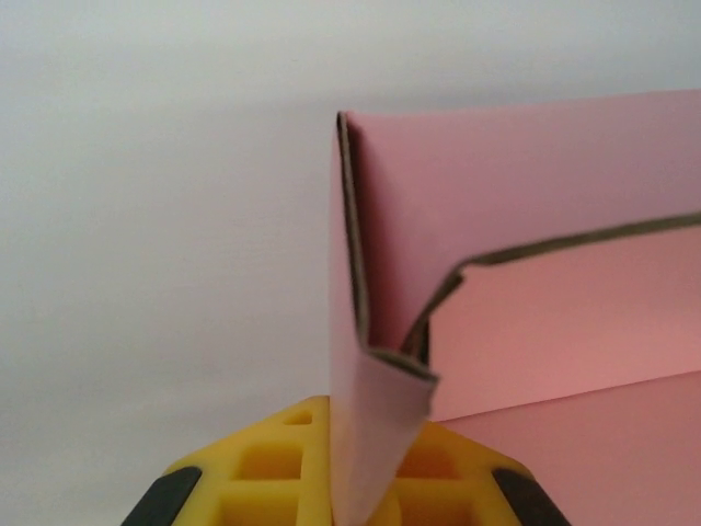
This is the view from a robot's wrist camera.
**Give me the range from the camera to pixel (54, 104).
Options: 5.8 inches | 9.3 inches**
9.3 inches

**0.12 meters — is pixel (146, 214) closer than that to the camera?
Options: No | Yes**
No

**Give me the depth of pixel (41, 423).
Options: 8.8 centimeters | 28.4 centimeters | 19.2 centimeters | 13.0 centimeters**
19.2 centimeters

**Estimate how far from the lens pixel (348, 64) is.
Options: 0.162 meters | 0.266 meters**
0.266 meters

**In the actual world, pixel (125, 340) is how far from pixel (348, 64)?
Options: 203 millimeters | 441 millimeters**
203 millimeters

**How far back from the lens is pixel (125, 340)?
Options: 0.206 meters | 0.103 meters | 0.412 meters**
0.206 meters

